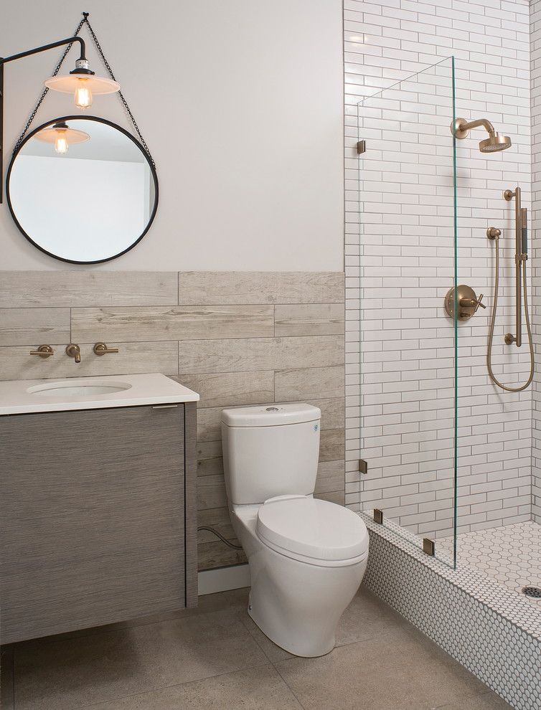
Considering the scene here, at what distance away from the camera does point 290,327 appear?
2.61 m

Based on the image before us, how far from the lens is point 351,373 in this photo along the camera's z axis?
271 cm

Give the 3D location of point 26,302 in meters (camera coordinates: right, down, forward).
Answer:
(-0.91, -0.20, 2.18)

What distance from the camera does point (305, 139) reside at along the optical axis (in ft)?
8.48

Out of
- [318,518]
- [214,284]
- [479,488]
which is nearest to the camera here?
[318,518]

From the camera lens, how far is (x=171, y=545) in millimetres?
1883

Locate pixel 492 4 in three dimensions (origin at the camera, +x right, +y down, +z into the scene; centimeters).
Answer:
(112, -177, 294)

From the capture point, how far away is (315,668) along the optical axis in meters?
1.99

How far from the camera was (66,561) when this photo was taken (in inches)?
68.9

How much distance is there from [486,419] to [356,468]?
77cm

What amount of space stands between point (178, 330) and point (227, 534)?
0.91m

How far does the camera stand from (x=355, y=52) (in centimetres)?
264

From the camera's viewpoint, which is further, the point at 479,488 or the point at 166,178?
the point at 479,488

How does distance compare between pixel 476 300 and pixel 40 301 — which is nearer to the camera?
pixel 40 301

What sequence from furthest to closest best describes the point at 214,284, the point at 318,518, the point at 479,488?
the point at 479,488 > the point at 214,284 > the point at 318,518

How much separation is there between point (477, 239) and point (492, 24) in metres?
1.10

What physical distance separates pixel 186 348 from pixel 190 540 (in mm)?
820

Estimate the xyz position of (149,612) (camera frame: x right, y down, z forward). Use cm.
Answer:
(-39, 83, 187)

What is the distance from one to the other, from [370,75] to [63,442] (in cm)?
211

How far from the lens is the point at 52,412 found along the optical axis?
1716 mm

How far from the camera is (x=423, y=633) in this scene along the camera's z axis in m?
2.20

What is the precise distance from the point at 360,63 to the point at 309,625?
2363mm

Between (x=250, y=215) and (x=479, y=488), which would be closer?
(x=250, y=215)
